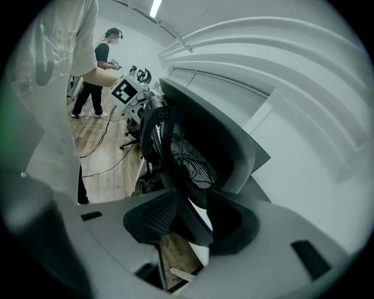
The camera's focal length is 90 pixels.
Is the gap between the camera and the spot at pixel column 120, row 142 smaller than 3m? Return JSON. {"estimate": true}
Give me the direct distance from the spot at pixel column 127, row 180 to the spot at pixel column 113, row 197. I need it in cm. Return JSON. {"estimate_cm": 26.3}
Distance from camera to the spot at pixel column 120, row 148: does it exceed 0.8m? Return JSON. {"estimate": true}
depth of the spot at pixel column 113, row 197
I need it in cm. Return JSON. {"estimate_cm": 71.0}
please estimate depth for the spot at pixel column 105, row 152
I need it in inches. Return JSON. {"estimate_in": 38.1}
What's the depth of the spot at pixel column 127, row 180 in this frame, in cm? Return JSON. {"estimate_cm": 93.8}
